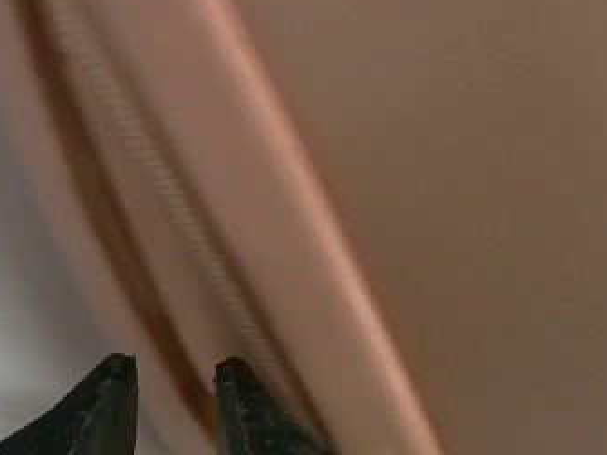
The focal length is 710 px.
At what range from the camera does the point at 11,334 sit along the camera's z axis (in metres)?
0.21

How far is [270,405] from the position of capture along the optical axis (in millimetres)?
110

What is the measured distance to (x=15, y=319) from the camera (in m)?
0.21

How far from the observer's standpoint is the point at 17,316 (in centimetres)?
21.0
